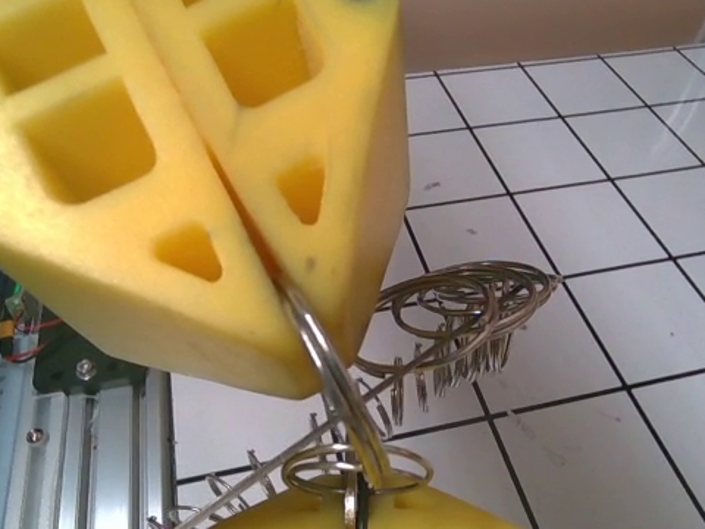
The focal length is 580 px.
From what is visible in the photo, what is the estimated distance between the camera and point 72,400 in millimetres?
367

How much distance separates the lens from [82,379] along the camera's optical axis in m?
0.371

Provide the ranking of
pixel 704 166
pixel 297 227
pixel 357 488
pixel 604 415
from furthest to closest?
pixel 704 166 → pixel 604 415 → pixel 357 488 → pixel 297 227

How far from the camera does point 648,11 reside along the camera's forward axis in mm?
741

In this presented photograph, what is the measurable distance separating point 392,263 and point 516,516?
0.672 feet

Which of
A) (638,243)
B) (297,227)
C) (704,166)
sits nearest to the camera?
(297,227)

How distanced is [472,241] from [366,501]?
0.412 meters

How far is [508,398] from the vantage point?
14.97 inches

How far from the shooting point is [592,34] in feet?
2.435

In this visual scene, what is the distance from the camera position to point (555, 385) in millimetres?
388

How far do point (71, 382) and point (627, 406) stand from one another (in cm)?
36.5

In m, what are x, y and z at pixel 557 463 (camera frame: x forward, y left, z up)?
(0.351, -0.126, -0.122)

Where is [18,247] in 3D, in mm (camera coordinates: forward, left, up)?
(53, 31, 2)

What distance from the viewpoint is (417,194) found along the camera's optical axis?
513 millimetres

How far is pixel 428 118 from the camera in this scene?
591 mm

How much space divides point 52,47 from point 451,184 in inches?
18.90

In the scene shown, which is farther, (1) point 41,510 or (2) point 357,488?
(1) point 41,510

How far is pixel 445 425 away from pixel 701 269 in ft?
0.850

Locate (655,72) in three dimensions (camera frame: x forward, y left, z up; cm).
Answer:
(66.4, -34.1, 21.5)

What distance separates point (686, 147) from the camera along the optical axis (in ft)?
1.883

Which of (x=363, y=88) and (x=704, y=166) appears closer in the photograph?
(x=363, y=88)

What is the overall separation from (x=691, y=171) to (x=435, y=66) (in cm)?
31.5

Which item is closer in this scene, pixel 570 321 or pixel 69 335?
pixel 69 335
